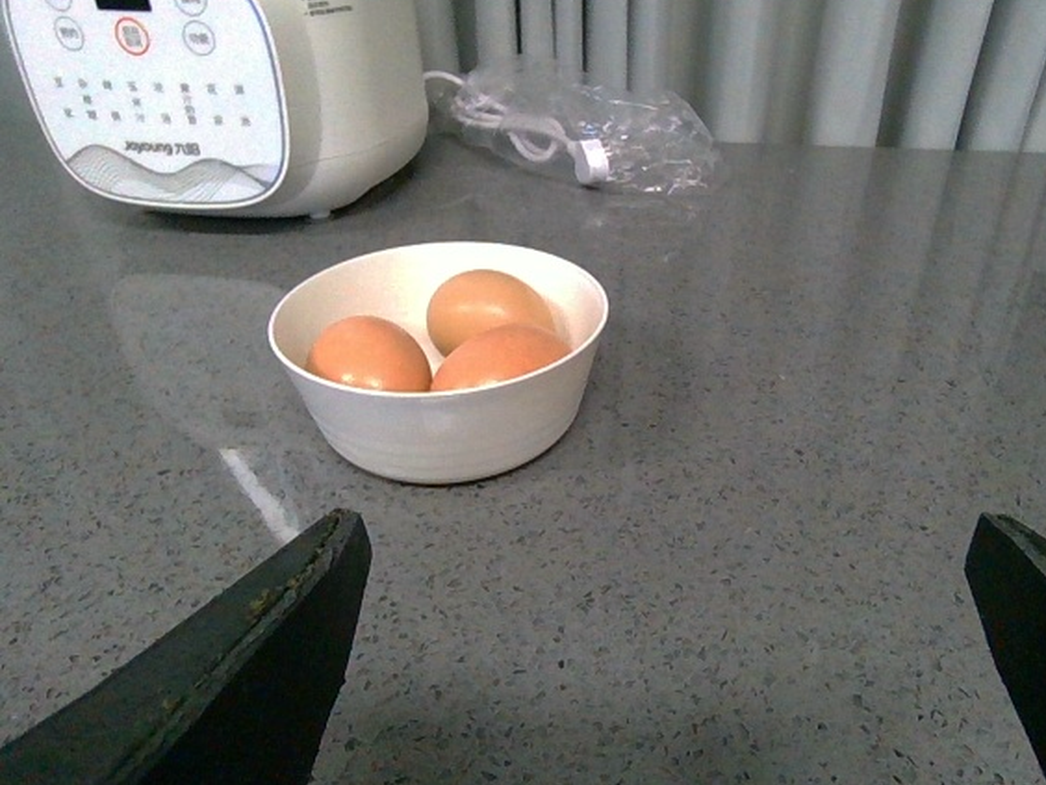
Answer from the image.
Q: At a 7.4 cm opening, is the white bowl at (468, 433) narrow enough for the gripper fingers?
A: no
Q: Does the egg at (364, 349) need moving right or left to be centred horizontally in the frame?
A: right
